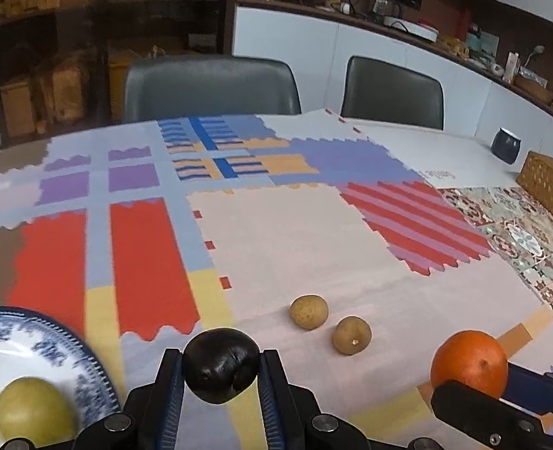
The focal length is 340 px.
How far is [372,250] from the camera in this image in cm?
34.7

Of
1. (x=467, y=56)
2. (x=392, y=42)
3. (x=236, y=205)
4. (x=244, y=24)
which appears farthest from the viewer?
(x=467, y=56)

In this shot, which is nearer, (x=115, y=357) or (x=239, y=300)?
(x=115, y=357)

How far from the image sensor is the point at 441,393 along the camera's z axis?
0.127 m

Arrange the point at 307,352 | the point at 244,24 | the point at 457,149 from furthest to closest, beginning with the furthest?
the point at 244,24
the point at 457,149
the point at 307,352

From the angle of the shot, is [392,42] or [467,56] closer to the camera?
[392,42]

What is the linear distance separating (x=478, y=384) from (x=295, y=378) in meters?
0.126

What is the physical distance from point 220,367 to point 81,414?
0.122 m

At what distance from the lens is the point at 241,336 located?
0.380ft

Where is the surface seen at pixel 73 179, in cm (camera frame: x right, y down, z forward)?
(-25.0, -6.5, 36.9)

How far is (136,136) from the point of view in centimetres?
49.1

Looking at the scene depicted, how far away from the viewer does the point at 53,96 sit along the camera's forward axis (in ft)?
3.221

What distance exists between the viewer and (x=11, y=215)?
11.64 inches

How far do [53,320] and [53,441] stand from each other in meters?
0.095

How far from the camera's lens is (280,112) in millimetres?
696

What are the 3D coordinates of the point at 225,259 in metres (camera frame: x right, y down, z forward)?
(-0.045, 0.030, 0.295)

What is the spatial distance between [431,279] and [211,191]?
0.854 ft

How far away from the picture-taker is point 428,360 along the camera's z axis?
9.56 inches

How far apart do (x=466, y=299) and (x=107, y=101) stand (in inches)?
45.61

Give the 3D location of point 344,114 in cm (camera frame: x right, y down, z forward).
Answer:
(19.6, -30.9, 90.9)

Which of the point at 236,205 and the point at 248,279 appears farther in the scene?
the point at 236,205

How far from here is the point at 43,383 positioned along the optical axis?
0.441ft

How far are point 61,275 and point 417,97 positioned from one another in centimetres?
103.0
